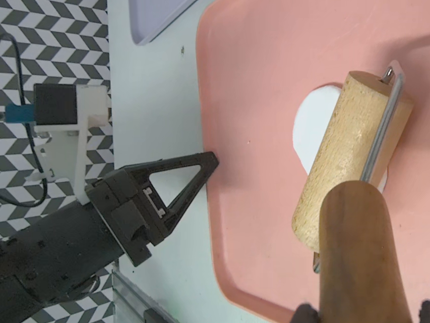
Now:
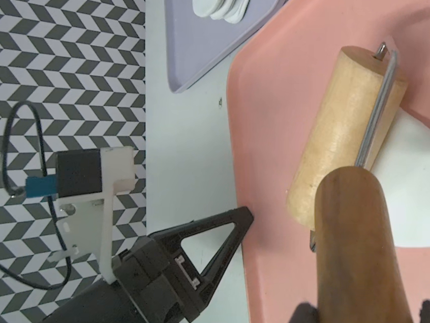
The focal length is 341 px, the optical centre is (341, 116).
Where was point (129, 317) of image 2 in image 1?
[100, 234]
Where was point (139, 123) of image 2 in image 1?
[104, 81]
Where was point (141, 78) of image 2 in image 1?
[104, 37]
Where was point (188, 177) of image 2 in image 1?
[153, 127]
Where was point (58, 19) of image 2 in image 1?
out of view
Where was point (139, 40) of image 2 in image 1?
out of view
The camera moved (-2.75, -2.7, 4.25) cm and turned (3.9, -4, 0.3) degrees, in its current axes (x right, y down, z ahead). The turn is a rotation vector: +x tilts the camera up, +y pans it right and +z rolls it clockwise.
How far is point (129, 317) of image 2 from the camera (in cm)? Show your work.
In image 1: (100, 234)
Lens distortion: small, but non-square pixels can throw off triangulation
Depth ≈ 24.0 cm
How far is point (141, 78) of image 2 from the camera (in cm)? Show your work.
In image 1: (104, 37)
Lens distortion: small, but non-square pixels can throw off triangulation
Depth ≈ 67.1 cm
